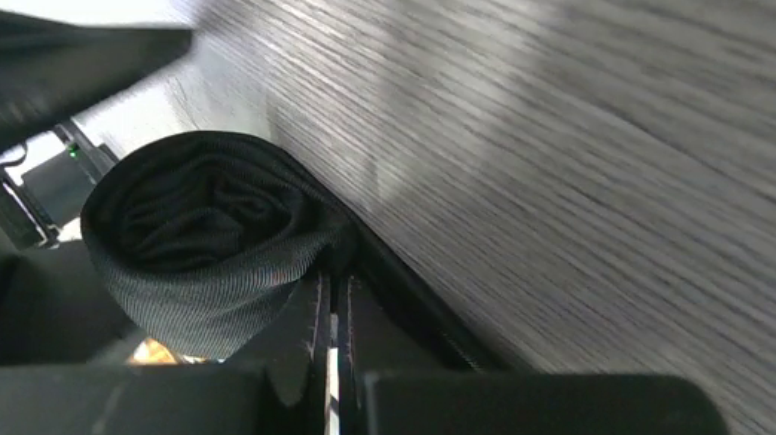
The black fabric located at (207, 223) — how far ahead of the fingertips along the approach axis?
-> 0.006 m.
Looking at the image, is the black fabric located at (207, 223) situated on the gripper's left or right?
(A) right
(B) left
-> (B)
